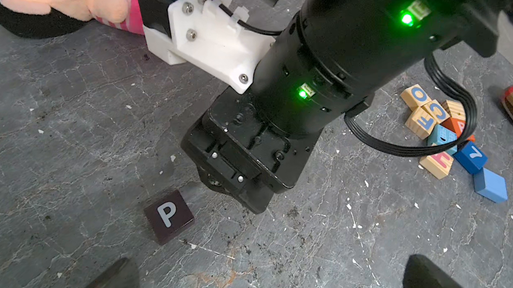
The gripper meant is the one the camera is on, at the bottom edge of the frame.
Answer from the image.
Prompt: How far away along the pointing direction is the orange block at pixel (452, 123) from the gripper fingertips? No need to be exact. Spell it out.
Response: Twenty-seven centimetres.

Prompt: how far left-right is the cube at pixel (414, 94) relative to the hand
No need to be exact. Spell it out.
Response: Right twenty centimetres.

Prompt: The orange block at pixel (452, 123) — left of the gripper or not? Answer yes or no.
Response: No.

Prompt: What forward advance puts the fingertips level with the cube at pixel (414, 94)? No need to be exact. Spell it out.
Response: Thirty centimetres.

